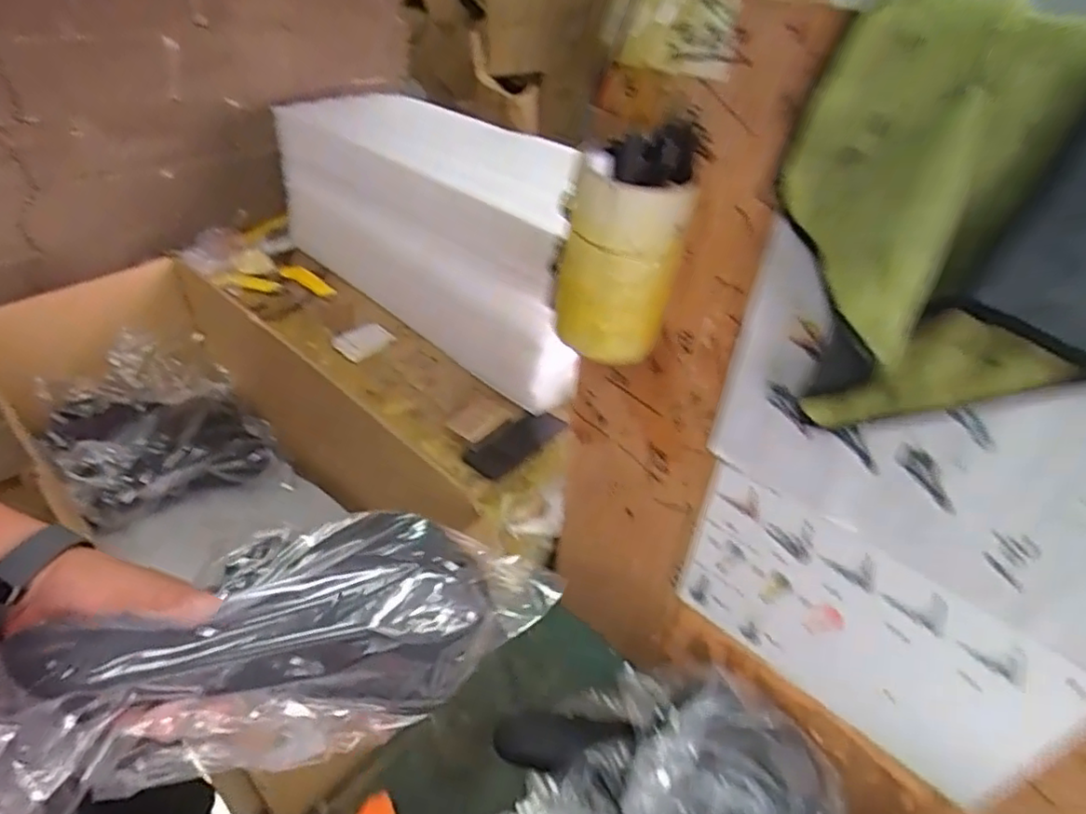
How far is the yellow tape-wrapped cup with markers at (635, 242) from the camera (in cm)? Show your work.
Edge pixels: (670, 120), (608, 365)
True size ≈ 18.0 cm
Size in pixels = √((670 - 608)² + (365 - 120)²) = 253 px
Focal length ≈ 630 px
Distance from the camera = focal length × true size / size in pixels = 630 × 18.0 / 253 = 44.8 cm
